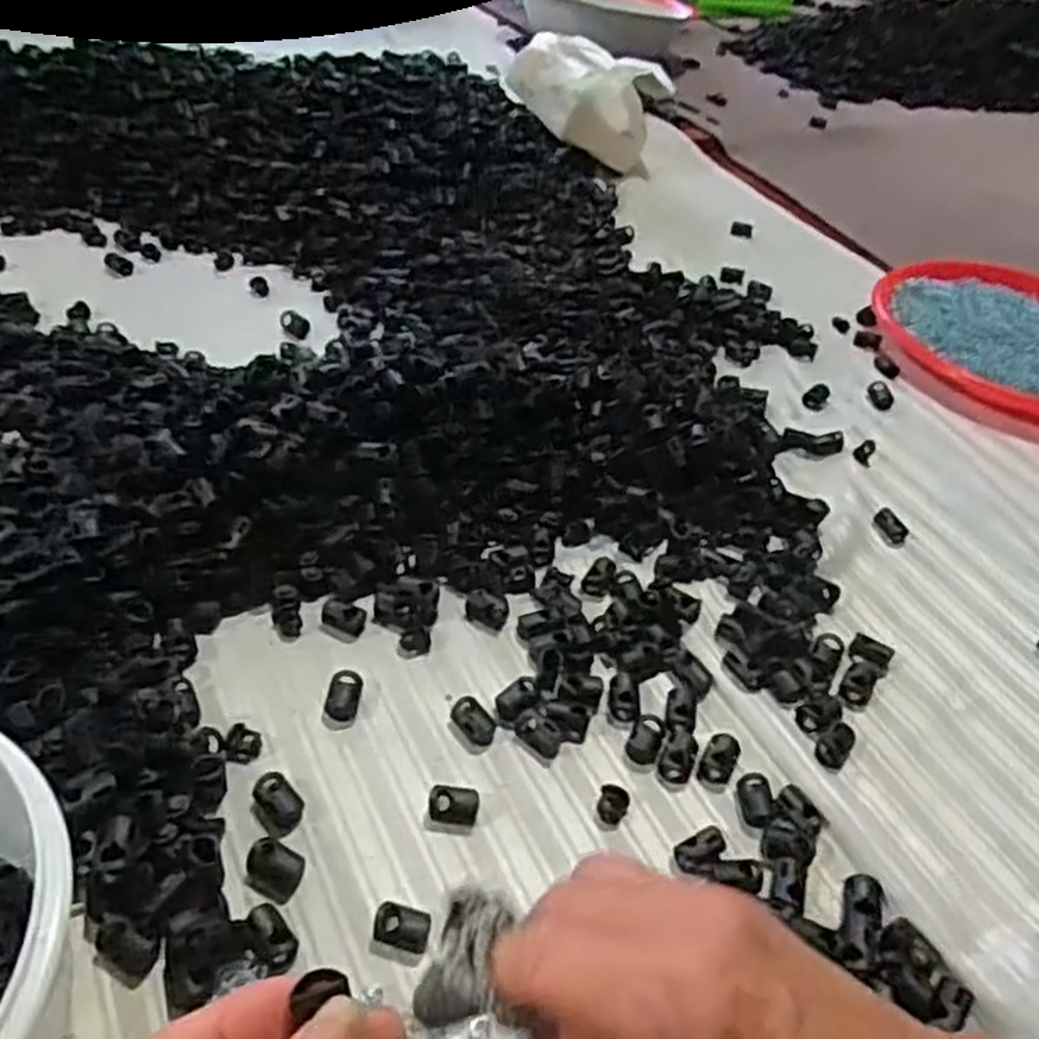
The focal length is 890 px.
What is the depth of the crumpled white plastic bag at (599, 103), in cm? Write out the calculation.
Edges: (507, 69), (646, 139)
Real span ~ 15.2 cm
Apparent span = sqrt((646 - 507)**2 + (139 - 69)**2) = 156 px
Depth = focal length * real span / apparent span = 890 * 15.2 / 156 = 86.7 cm
